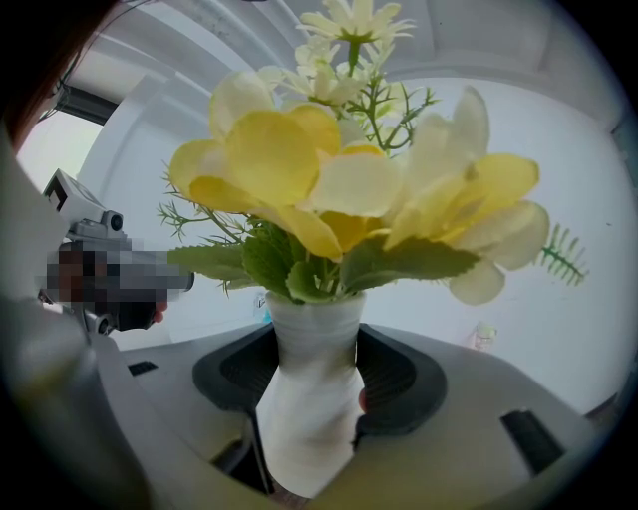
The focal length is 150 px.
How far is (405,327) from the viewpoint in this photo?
0.536 meters

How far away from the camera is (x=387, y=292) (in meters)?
0.598

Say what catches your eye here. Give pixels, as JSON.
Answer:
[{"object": "white vase", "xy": [304, 418]}]

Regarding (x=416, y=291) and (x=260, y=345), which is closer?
(x=260, y=345)

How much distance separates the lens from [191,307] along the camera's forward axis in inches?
20.17

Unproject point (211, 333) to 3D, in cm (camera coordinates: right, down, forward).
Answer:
(-46.8, 34.9, 52.4)

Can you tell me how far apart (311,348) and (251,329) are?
0.118 feet

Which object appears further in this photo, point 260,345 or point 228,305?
point 228,305

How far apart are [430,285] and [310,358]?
0.625m

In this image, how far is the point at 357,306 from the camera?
0.233 feet

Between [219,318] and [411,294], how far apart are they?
2.873 feet

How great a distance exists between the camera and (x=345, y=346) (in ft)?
0.245

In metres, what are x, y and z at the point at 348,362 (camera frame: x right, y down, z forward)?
(0.017, 0.066, 0.079)

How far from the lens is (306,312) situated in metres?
0.067

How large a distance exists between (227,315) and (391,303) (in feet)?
2.548

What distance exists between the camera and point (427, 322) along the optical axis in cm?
49.6

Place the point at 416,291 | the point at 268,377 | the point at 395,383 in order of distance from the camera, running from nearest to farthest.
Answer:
1. the point at 395,383
2. the point at 268,377
3. the point at 416,291

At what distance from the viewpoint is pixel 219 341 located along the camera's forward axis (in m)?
0.060
